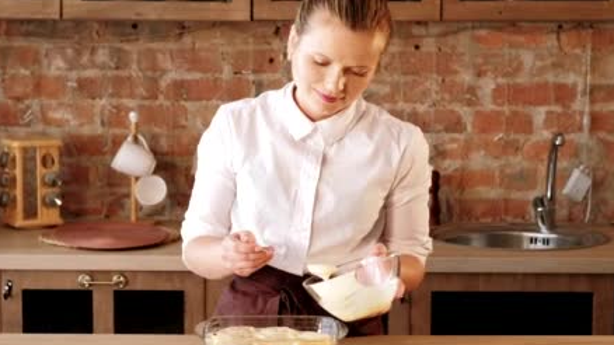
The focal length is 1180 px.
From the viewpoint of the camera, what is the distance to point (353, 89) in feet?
6.90

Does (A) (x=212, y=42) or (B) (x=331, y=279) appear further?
(A) (x=212, y=42)

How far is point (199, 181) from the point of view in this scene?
224 cm

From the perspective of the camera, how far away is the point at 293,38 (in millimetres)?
2160

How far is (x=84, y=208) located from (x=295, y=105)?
1.67 m

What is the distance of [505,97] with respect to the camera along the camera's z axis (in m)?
3.69

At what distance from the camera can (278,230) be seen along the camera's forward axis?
225cm

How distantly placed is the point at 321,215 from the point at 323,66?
0.30 meters

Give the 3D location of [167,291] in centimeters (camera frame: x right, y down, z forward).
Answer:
(-38, 32, 319)

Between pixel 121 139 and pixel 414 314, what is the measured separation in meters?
1.14

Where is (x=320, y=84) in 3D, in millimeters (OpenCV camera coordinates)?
(24, -155, 2088)

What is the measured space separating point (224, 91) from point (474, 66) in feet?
2.58

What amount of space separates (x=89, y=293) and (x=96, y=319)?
0.07m

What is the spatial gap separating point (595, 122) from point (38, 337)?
2195 millimetres

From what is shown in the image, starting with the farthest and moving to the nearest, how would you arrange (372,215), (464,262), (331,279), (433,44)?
1. (433,44)
2. (464,262)
3. (372,215)
4. (331,279)

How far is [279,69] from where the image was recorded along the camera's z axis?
3706 mm

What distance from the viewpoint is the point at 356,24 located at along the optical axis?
6.81 feet

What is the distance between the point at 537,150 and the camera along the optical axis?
3711mm

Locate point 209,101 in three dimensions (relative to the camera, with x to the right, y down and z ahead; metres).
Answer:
(-0.31, -0.22, 3.71)

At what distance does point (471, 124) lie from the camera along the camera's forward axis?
3.71 m

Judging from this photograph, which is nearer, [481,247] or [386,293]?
[386,293]

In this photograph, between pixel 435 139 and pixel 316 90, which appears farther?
pixel 435 139

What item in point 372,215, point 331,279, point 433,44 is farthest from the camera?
point 433,44
